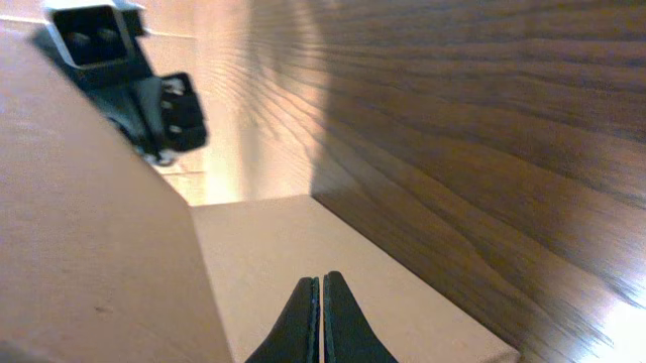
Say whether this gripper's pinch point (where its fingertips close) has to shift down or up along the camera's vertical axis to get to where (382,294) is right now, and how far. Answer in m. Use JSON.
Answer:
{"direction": "down", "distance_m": 0.020}

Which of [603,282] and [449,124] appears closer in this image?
[603,282]

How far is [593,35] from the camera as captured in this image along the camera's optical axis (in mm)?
92

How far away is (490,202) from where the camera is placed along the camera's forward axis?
0.419 ft

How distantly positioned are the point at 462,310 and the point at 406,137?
0.279 ft

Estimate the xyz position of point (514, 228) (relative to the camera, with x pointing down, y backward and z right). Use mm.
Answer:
(18, -120, 71)

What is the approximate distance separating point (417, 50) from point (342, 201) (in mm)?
115

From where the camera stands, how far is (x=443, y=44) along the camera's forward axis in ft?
0.459

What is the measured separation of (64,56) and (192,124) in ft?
0.322

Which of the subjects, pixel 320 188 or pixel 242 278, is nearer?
pixel 242 278

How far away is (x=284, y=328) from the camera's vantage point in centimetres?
6.2

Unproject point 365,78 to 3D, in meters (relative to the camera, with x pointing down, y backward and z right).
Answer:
(-0.060, -0.194, 0.027)

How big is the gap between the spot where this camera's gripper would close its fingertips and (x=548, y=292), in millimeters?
80

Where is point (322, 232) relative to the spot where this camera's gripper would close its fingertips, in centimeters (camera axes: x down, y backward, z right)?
(0.0, -12.3, 0.2)

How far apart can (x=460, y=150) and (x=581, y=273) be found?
6.0cm

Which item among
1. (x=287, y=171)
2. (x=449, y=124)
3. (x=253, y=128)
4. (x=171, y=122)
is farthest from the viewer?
(x=253, y=128)

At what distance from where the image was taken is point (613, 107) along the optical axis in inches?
3.54

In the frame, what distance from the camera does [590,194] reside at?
0.097 m

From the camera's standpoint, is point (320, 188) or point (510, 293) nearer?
point (510, 293)

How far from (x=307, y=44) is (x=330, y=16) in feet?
0.136

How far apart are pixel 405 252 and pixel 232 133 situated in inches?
17.45

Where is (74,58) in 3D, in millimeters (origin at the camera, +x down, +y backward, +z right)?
(-87, -232, -176)

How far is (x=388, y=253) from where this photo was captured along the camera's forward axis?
19.1 cm

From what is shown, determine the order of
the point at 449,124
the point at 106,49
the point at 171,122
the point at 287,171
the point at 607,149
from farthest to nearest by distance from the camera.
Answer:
the point at 287,171
the point at 171,122
the point at 106,49
the point at 449,124
the point at 607,149

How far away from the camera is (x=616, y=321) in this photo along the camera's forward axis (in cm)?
9.4

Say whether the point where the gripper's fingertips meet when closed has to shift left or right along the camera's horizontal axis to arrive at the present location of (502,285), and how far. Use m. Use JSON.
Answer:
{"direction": "right", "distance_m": 0.071}

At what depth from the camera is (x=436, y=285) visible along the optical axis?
0.159 m
